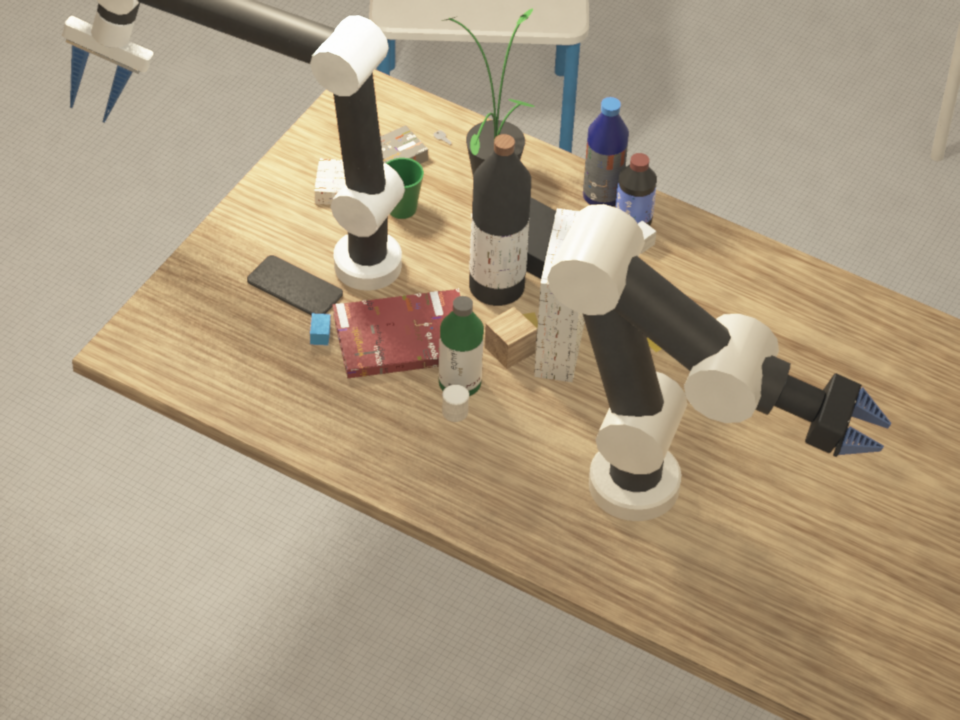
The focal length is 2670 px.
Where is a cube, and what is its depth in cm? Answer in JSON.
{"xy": [510, 337], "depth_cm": 402.4}
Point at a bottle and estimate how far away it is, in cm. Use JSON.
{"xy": [605, 155], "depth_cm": 420.3}
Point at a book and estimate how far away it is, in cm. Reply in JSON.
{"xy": [392, 332], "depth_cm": 407.1}
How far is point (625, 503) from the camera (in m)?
3.845
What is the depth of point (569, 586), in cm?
378.6
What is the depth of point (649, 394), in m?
3.724
